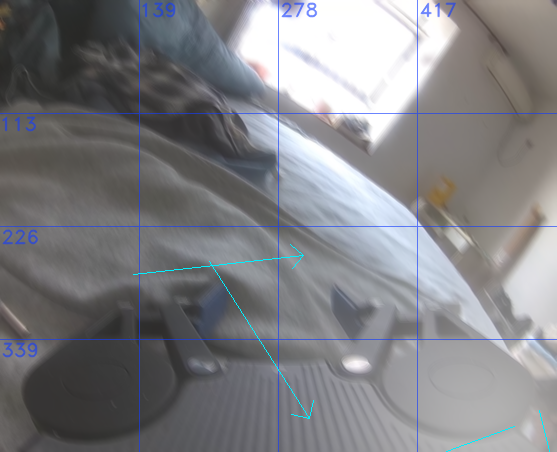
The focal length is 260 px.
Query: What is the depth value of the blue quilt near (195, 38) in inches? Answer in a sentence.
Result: It's 21 in away.
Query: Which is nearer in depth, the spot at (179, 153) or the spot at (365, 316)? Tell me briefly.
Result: The spot at (365, 316), by the look of it.
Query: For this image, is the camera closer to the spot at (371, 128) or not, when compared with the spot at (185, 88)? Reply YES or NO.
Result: NO
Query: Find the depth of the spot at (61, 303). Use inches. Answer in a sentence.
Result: It's 4 in away.
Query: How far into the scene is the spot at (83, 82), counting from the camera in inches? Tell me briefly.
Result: 9 in or so.
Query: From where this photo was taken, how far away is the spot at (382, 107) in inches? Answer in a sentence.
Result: That's 87 in.
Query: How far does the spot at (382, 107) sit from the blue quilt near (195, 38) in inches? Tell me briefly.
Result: 85 in
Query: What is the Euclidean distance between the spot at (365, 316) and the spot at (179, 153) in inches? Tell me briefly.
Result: approx 10 in
